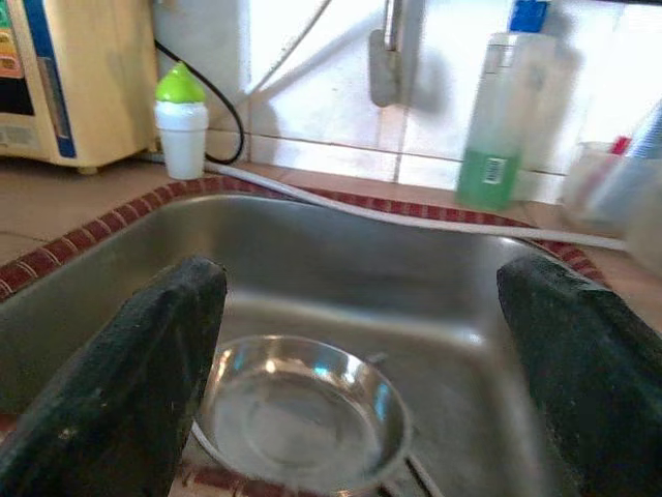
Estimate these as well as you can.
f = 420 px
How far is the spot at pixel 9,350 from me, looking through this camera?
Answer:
10.3 inches
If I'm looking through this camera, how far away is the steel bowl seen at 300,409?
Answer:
13.0 inches
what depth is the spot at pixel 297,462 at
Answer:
11.3 inches
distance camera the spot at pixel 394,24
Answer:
16.8 inches
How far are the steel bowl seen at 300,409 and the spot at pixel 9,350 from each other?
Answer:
8.0 inches
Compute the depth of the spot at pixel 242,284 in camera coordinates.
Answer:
19.2 inches
